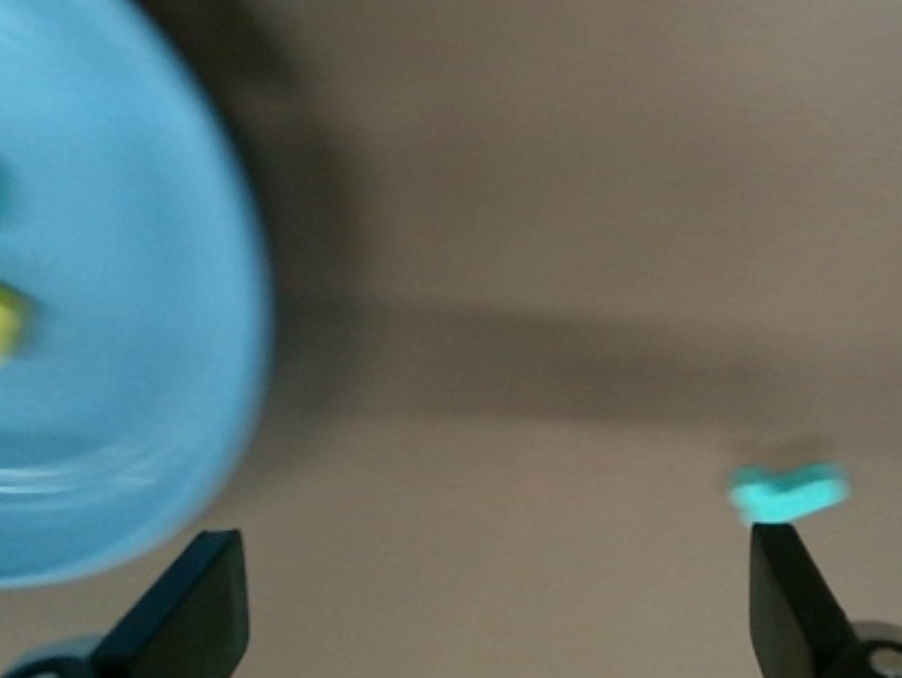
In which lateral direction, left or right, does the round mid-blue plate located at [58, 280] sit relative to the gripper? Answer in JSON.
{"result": "left"}

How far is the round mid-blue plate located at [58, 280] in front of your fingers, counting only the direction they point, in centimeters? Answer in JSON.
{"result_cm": 6.4}

